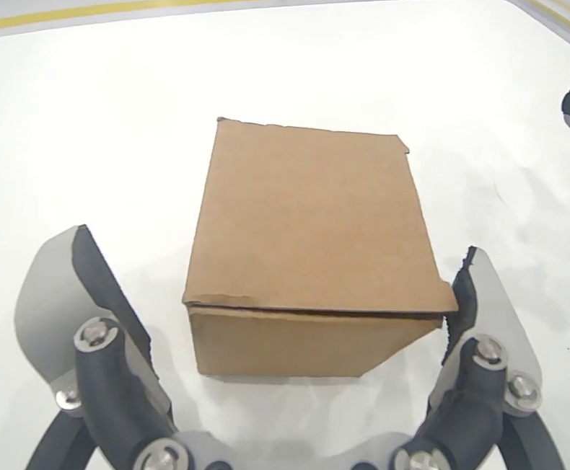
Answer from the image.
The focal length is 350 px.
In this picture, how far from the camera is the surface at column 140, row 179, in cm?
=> 21.9cm.
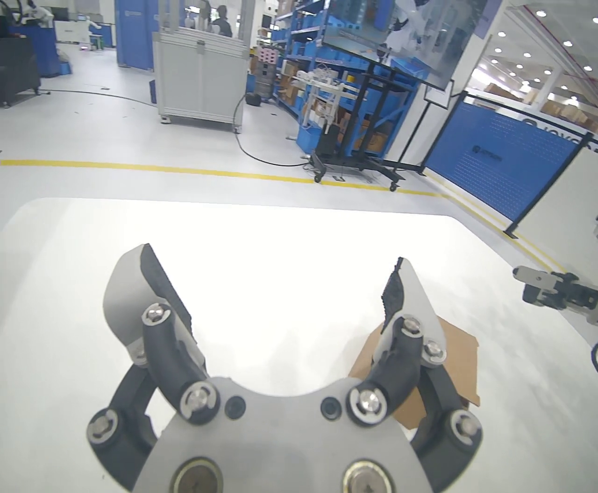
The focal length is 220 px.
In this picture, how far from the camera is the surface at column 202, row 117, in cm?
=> 258.7cm.
